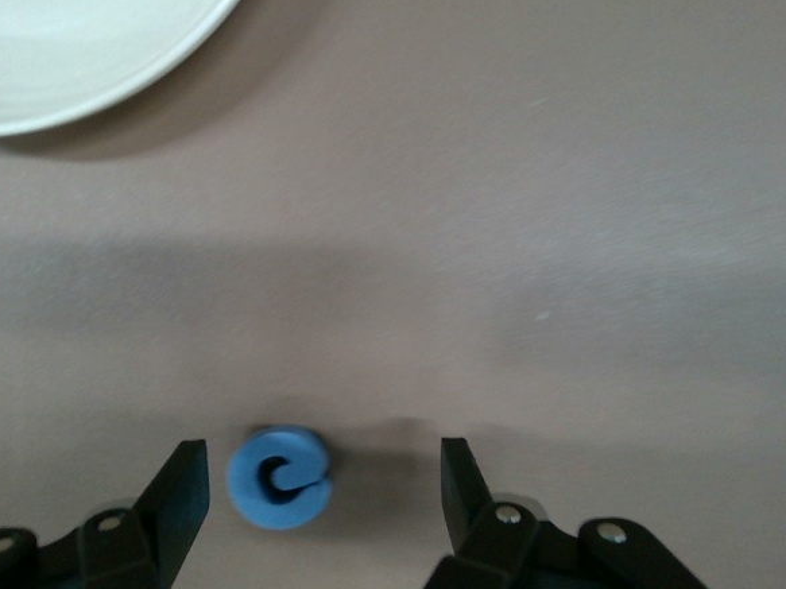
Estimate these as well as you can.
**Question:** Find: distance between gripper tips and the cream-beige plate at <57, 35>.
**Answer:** 167 millimetres

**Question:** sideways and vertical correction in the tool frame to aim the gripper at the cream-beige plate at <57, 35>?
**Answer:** left: 92 millimetres, then up: 137 millimetres

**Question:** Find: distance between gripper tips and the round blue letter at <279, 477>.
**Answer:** 16 millimetres

